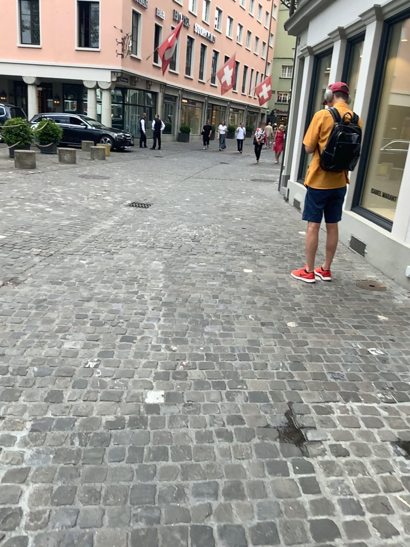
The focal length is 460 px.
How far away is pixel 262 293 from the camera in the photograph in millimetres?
3832

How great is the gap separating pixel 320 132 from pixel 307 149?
6.6 inches

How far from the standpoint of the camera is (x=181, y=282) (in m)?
3.98

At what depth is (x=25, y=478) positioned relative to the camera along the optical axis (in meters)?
1.73

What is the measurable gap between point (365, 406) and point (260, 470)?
2.50ft

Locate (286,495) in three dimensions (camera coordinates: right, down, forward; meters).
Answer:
(0.31, 0.86, 1.71)

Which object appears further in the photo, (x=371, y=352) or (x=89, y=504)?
(x=371, y=352)

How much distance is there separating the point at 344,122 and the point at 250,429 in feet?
8.87

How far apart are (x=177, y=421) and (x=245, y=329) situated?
1.12 m

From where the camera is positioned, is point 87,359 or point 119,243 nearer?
point 87,359

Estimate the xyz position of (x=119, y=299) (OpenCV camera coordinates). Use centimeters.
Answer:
(-65, 24, 351)

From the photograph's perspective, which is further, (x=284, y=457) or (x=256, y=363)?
(x=256, y=363)

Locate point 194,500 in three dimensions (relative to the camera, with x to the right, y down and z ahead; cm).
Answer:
(-4, 85, 167)

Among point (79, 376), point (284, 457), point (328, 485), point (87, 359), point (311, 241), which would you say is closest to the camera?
point (328, 485)

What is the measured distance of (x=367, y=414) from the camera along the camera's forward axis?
7.33 ft

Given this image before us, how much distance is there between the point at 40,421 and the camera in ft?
6.80

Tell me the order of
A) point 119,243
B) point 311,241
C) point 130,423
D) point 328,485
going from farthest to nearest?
point 119,243, point 311,241, point 130,423, point 328,485

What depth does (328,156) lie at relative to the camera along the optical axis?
3.79 m

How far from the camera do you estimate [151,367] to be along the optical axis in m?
2.56

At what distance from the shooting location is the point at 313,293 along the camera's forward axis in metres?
3.91

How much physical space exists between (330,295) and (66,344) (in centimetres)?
223

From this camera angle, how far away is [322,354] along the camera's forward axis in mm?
2814

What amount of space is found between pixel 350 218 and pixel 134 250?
2.32m
